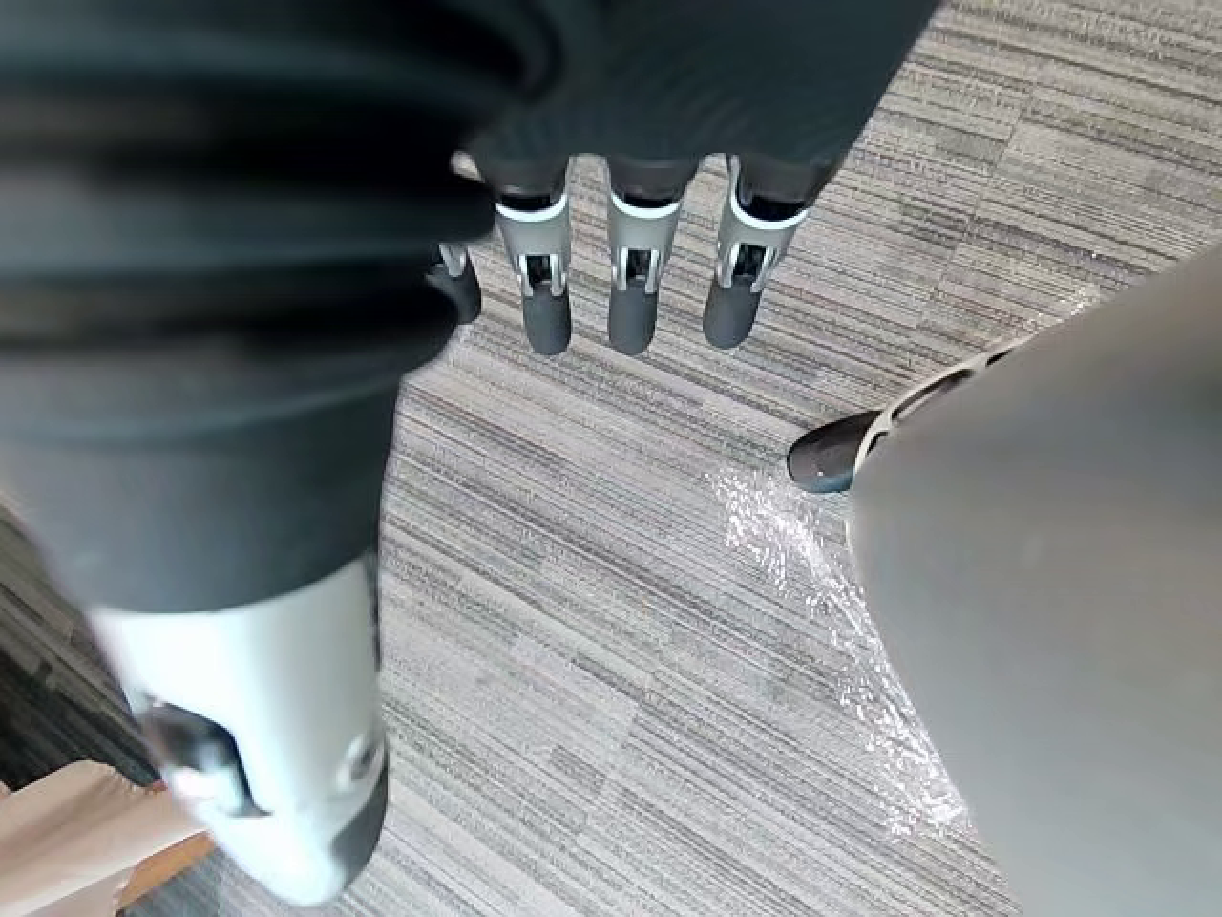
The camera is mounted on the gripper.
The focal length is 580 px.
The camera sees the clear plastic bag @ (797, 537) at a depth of 580 millimetres.
